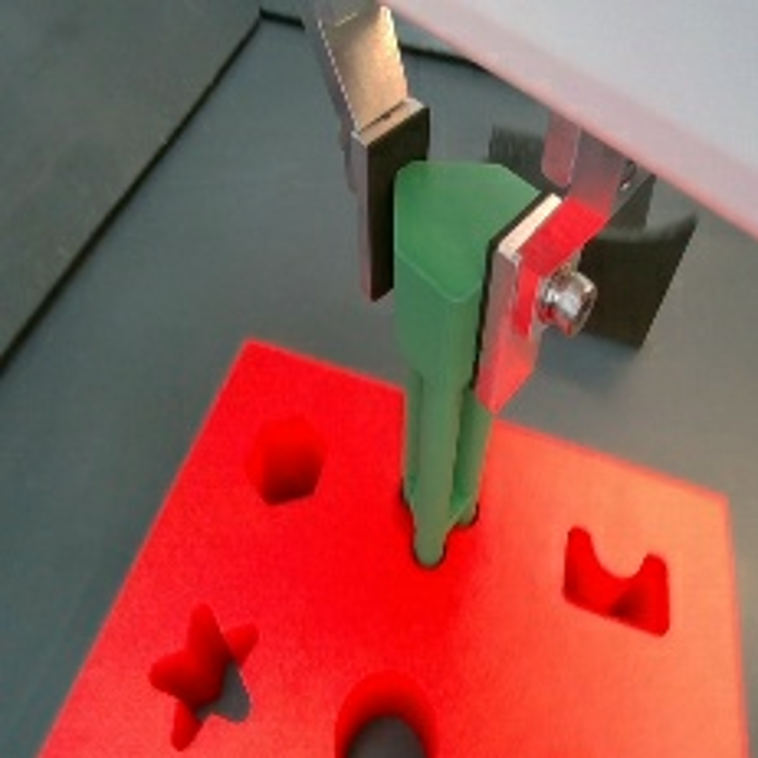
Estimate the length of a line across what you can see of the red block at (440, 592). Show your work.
True size ≈ 23.7 cm
Edges: (123, 592), (733, 592)
Size in the image = 733 - 123 = 610 px
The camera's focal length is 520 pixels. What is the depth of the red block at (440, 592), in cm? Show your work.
Distance from the camera = focal length × true size / size in the image = 520 × 23.7 / 610 = 20.2 cm
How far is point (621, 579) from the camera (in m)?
0.20
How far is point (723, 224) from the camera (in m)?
0.39
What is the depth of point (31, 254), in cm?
30.9
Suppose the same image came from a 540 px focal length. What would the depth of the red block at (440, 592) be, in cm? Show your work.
Distance from the camera = focal length × true size / size in the image = 540 × 23.7 / 610 = 21.0 cm
